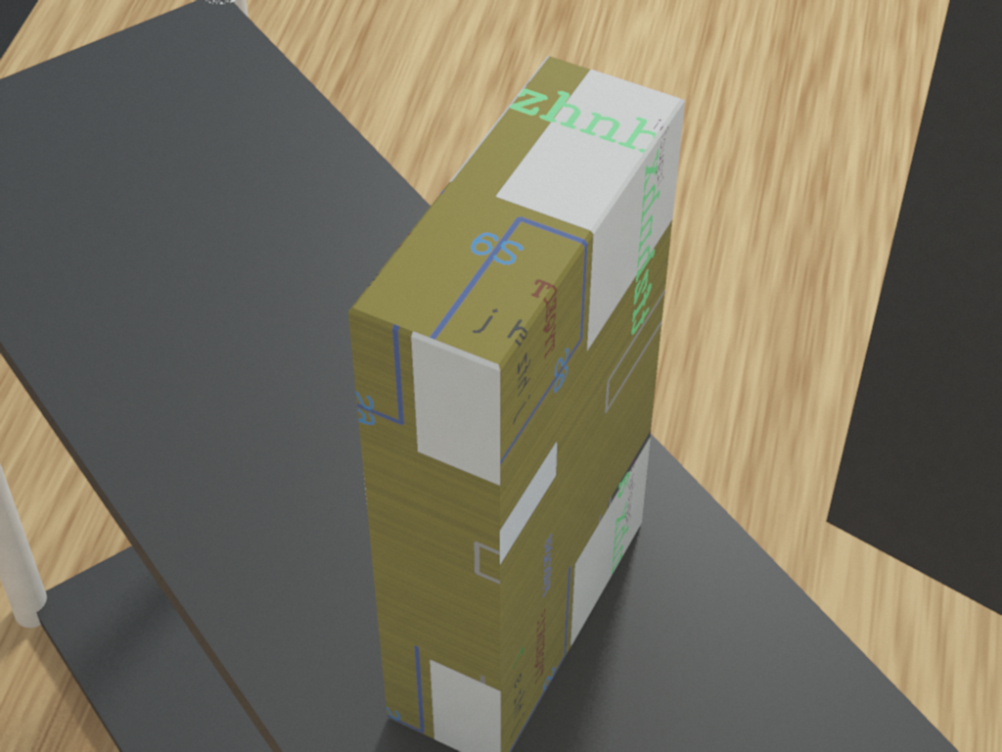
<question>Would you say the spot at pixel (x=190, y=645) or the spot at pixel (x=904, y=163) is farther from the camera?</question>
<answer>spot at pixel (x=904, y=163)</answer>
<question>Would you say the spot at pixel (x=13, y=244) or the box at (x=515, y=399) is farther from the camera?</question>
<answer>spot at pixel (x=13, y=244)</answer>
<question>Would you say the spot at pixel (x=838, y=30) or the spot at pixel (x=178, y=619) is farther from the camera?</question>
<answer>spot at pixel (x=838, y=30)</answer>
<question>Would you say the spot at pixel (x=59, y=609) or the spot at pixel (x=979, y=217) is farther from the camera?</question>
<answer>spot at pixel (x=59, y=609)</answer>
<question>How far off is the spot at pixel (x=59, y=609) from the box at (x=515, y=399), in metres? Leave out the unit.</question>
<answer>0.569</answer>
